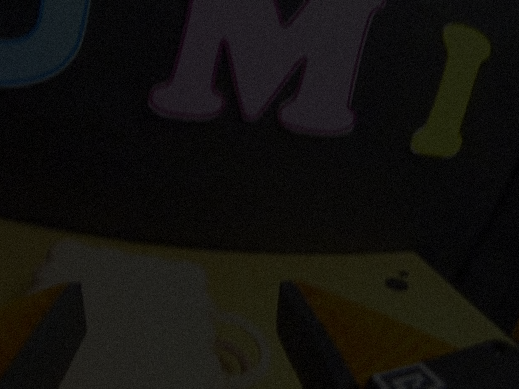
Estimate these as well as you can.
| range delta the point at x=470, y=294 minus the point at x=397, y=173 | 26.4 cm |
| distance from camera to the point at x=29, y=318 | 11.5 cm |
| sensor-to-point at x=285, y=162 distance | 70.3 cm |
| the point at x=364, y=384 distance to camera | 9.2 cm |
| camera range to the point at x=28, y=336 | 10.3 cm |
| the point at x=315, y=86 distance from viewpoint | 64.0 cm |
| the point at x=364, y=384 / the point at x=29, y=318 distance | 10.4 cm |
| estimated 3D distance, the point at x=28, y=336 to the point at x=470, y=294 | 122.0 cm |
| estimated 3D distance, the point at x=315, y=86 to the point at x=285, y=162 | 15.9 cm |
